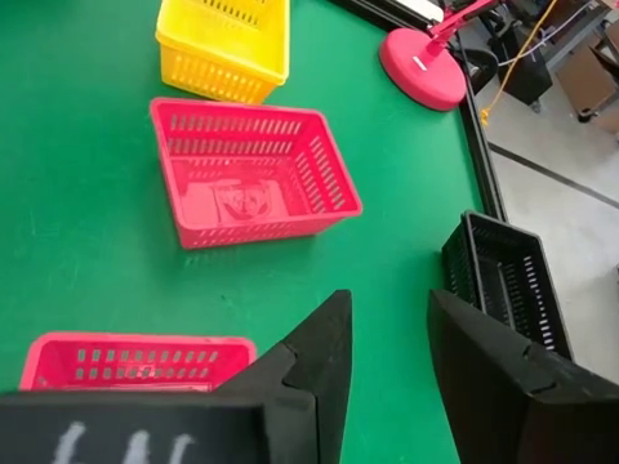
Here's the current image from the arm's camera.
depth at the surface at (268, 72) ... 0.37 m
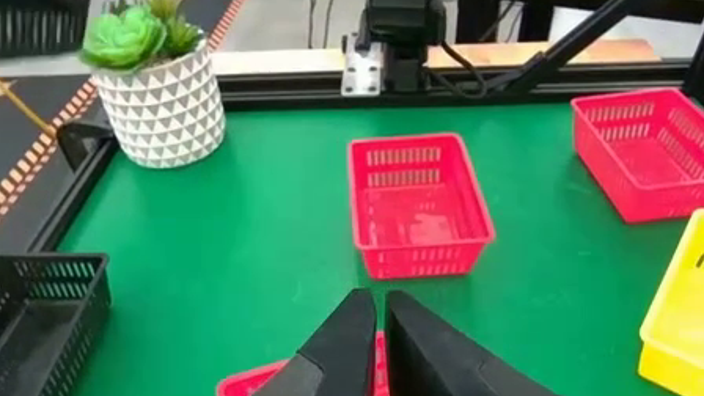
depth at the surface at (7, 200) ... 1.98 m
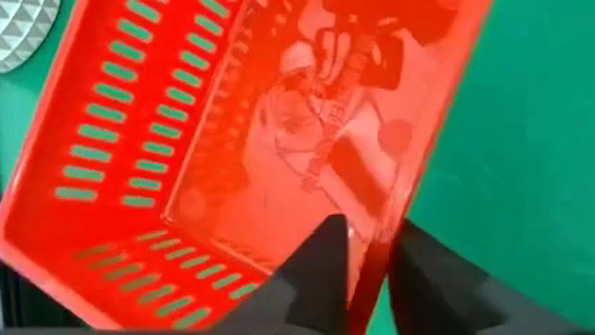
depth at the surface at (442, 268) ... 0.08 m
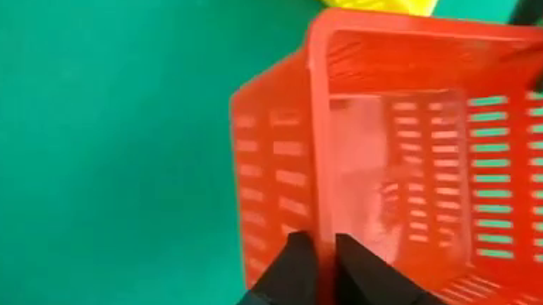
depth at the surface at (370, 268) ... 0.08 m
